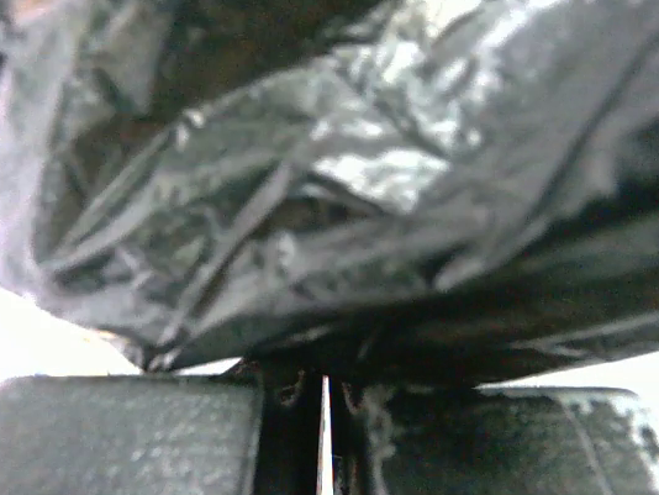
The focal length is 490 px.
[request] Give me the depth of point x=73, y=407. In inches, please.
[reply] 1.3in
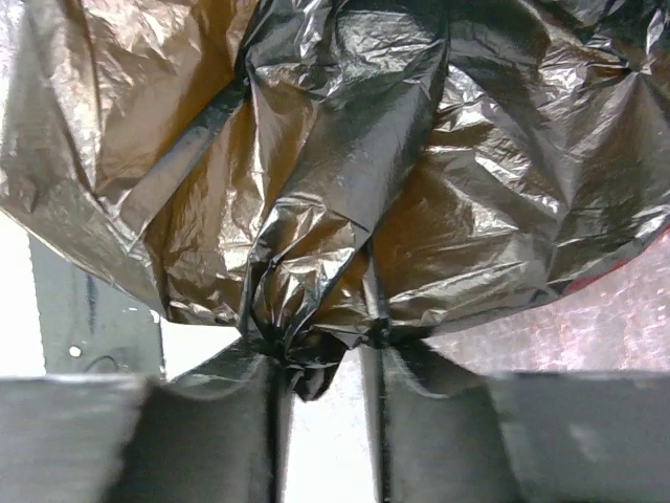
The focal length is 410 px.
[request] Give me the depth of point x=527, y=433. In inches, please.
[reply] 1.2in
